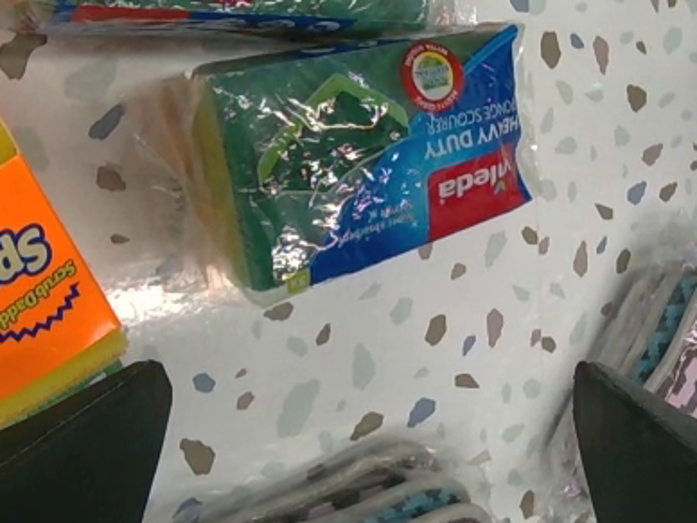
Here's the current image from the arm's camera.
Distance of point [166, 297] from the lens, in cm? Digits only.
27
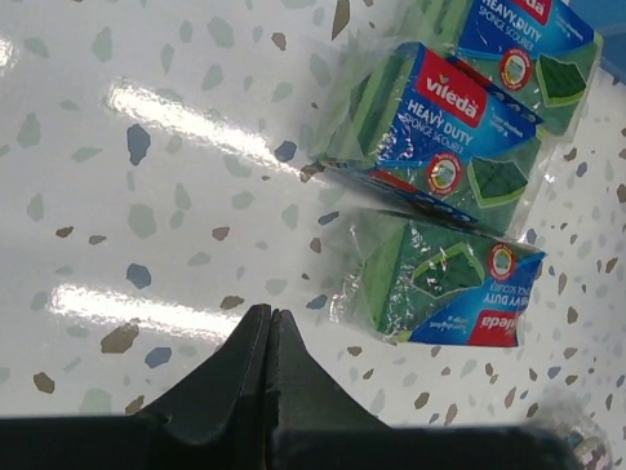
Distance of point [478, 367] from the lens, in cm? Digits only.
43
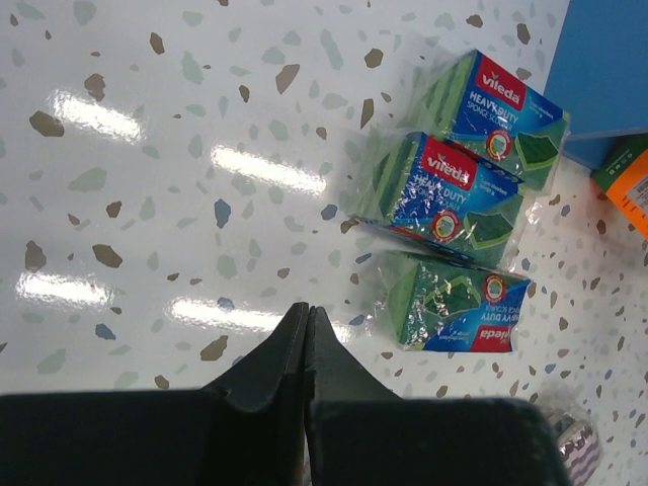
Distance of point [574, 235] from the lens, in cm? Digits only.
46
